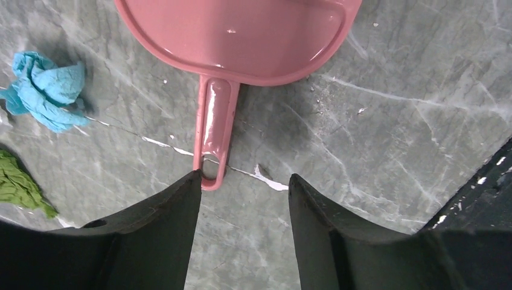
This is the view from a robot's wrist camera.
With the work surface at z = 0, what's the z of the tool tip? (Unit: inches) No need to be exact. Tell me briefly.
The tips are 1 inch up.
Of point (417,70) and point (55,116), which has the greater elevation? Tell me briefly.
Point (55,116) is higher.
